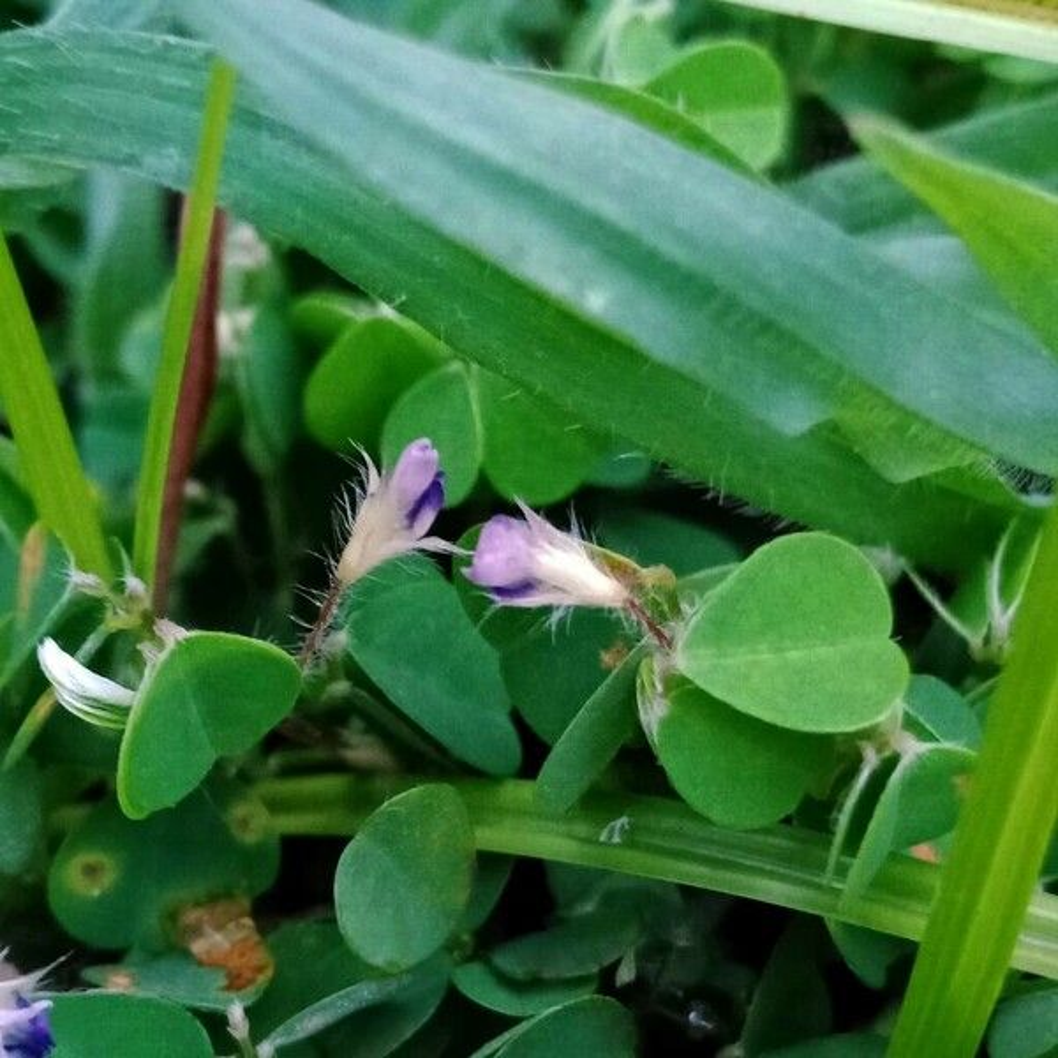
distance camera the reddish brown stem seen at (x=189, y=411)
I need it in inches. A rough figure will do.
It's 5 inches away.
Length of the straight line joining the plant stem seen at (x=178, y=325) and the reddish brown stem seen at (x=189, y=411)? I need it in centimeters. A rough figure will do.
I get 2 centimeters.
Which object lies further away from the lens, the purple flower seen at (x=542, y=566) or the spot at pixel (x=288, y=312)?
The spot at pixel (x=288, y=312), it's more distant.
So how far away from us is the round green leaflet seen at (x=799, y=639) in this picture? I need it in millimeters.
Looks like 105 millimeters.
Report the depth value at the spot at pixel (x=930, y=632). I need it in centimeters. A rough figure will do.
Its depth is about 12 centimeters.
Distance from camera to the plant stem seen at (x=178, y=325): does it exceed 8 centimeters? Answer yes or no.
yes
